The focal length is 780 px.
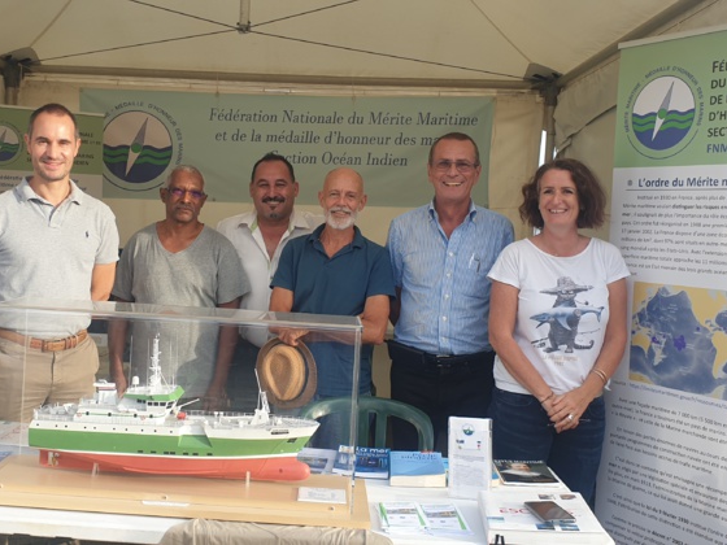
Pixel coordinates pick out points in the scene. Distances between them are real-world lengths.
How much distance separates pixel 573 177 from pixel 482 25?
2.65m

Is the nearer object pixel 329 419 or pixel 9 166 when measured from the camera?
pixel 329 419

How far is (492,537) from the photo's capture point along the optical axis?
221 centimetres

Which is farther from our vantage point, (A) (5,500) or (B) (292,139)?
(B) (292,139)

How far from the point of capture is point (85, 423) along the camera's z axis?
88.7 inches

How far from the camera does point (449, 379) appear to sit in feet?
12.1

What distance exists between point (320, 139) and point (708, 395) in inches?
164

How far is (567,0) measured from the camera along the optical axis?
485cm

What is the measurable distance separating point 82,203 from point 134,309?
101 centimetres

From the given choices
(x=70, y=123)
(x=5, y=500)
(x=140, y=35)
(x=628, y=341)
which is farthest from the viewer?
(x=140, y=35)

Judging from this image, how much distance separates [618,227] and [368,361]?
161 centimetres

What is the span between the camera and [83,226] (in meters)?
3.17

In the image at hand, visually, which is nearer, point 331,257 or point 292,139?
point 331,257

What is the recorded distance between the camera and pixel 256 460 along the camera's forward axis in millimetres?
2316

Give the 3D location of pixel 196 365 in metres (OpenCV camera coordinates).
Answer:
(-0.51, 0.28, 2.34)

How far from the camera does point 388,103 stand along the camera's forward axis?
682 cm

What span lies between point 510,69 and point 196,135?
2.72 m

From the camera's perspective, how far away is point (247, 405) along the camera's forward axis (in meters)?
2.34

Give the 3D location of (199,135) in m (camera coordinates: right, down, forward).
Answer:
(-1.45, -1.21, 6.80)

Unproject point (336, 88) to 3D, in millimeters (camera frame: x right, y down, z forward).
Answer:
(-235, -1592, 6766)

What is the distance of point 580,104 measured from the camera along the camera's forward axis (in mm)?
5848

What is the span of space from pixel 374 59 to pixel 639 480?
3.94 metres

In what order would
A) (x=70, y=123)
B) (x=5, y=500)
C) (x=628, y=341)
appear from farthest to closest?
(x=628, y=341) > (x=70, y=123) > (x=5, y=500)
